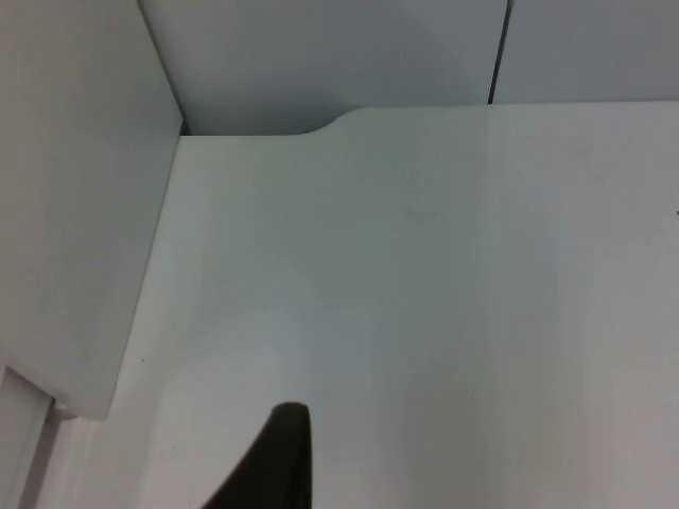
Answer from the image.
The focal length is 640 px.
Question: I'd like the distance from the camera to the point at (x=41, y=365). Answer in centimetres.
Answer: Roughly 35.0 cm

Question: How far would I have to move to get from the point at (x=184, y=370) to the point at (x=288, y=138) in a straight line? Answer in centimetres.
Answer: Roughly 21.3 cm

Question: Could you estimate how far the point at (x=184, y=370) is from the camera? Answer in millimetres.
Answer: Roughly 439 mm

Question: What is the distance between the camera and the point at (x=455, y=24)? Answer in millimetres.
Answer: Roughly 471 mm

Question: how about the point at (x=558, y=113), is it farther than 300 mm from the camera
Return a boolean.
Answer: True

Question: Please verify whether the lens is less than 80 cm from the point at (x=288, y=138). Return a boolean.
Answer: True

